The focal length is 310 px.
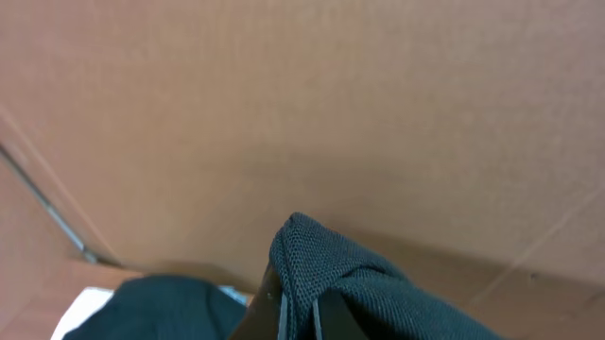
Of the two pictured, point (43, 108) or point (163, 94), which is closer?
point (163, 94)

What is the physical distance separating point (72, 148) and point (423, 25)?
45.7 centimetres

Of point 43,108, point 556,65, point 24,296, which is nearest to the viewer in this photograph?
point 556,65

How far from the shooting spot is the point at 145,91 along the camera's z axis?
1.041ft

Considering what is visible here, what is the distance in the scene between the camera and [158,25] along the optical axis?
0.862ft

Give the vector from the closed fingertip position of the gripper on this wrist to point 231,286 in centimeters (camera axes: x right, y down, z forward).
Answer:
(-14.7, 20.5, 53.6)

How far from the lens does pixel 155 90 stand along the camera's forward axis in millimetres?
313

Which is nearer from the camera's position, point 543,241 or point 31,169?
point 543,241

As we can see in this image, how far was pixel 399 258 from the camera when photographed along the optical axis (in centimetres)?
42.9

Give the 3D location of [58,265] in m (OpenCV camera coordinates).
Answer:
(-0.523, 0.203, 0.648)

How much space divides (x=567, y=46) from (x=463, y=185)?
0.478 feet

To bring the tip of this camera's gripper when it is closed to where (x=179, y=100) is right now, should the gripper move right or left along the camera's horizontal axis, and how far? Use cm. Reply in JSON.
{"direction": "left", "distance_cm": 12.7}

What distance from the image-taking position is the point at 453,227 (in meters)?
0.360

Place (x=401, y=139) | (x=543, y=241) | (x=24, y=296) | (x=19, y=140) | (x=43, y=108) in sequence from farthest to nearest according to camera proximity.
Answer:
(x=24, y=296) > (x=19, y=140) > (x=43, y=108) > (x=543, y=241) > (x=401, y=139)

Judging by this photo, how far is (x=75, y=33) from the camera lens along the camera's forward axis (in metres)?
0.288

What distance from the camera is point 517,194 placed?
0.307 meters

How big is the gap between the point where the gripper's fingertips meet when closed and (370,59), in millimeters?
199

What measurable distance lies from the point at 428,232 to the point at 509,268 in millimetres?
128

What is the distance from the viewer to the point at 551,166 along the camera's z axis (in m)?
0.277

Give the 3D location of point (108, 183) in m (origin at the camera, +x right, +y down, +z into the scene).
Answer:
(-0.294, 0.019, 0.460)

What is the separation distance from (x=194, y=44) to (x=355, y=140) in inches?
6.75

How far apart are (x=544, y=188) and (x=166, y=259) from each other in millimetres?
614

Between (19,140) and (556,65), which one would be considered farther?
(19,140)

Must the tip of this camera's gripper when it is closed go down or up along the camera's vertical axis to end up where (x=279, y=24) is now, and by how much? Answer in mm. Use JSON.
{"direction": "up", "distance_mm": 149}

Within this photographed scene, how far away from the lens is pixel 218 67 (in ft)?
0.914

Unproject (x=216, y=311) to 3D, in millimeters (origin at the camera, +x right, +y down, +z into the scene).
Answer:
(-126, 206, 447)

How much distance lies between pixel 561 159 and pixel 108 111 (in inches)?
18.31
